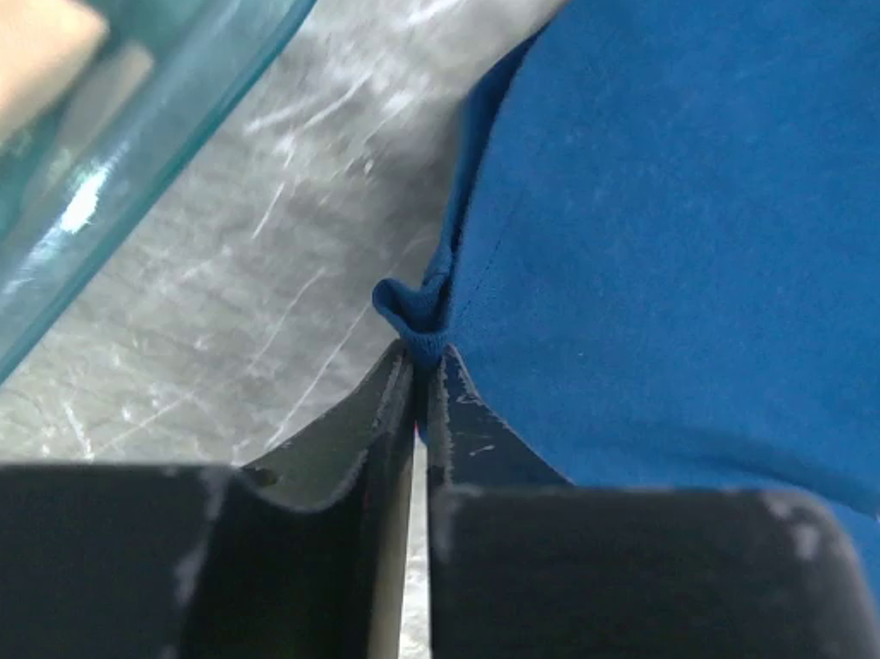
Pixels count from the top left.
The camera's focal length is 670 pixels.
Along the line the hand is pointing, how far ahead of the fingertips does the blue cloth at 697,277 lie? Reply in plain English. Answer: Looks like 9.8 cm.
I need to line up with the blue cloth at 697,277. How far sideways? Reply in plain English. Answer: Best guess: 10.7 cm to the right.
